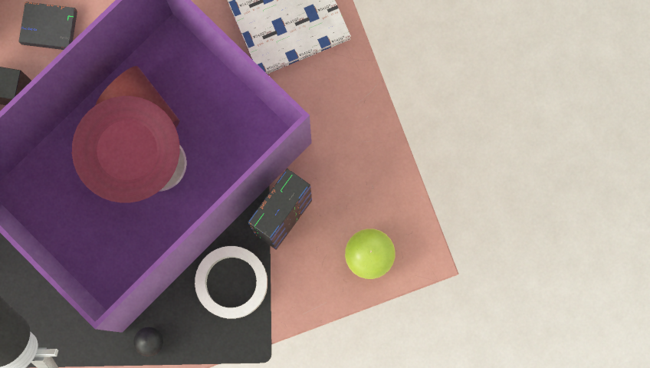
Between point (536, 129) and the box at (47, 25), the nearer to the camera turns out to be the box at (47, 25).
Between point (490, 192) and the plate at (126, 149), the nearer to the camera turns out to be the plate at (126, 149).
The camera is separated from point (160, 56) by 191 cm.
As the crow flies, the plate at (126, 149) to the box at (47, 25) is 26 cm.
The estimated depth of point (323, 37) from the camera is 190 cm.
